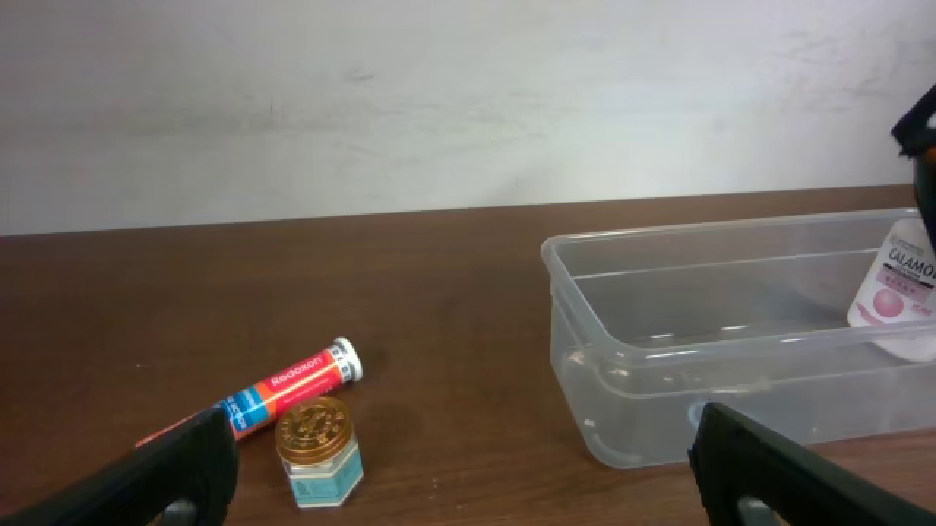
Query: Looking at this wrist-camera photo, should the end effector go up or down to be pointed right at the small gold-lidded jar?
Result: down
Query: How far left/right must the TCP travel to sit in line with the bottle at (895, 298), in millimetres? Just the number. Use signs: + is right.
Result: +308
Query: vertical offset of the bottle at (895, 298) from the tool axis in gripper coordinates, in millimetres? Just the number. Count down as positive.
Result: +100
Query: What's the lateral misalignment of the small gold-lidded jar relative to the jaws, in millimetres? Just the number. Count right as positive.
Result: -78
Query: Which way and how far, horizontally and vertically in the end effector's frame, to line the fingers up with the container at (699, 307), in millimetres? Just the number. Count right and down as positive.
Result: +182, +124
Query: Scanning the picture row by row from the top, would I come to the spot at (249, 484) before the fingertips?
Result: no
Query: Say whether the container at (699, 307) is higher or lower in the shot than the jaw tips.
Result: higher
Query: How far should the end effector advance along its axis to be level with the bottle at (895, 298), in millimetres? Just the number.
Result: 224
